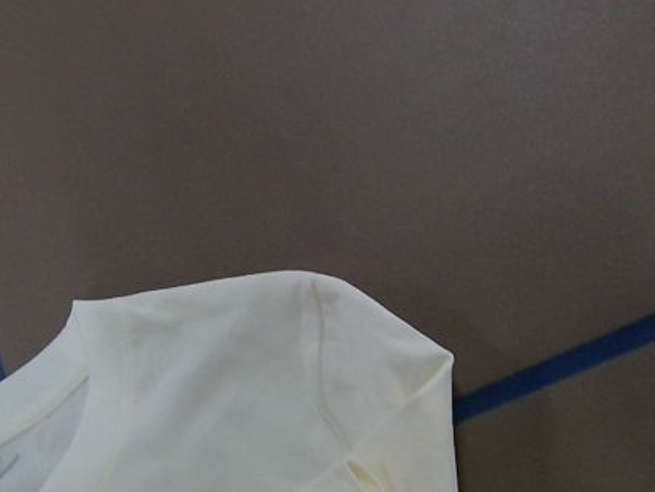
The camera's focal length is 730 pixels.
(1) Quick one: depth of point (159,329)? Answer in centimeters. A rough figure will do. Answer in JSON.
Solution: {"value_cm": 36}
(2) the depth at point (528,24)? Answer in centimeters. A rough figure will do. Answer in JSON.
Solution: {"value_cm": 33}
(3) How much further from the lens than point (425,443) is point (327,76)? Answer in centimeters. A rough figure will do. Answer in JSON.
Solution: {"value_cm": 5}
